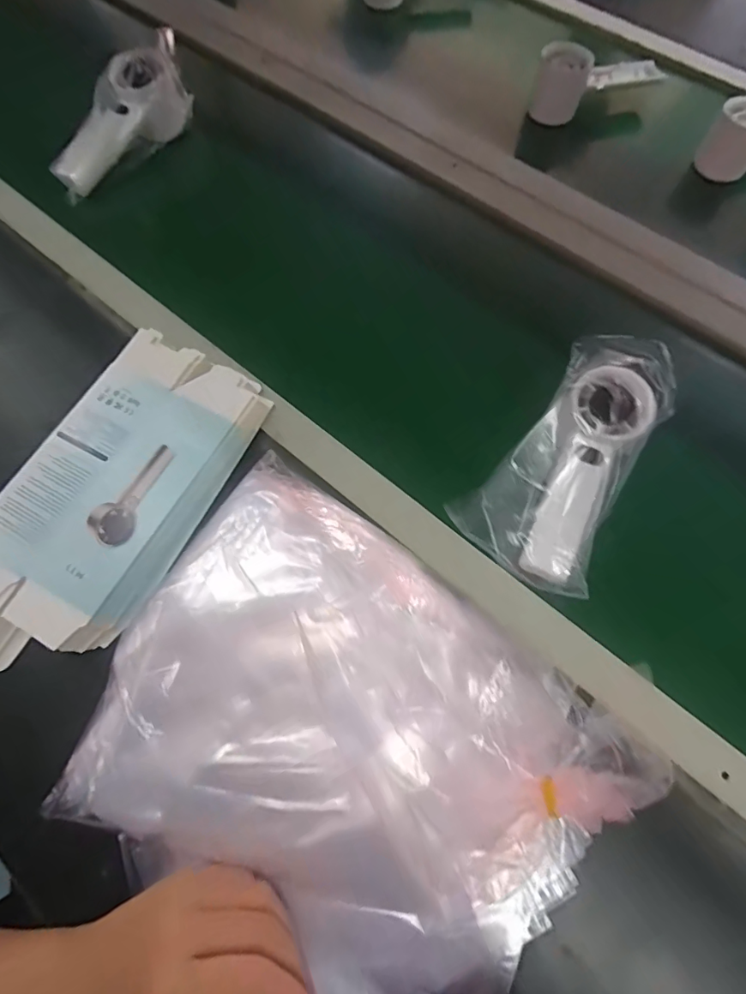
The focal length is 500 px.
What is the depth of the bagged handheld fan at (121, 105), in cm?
52.5
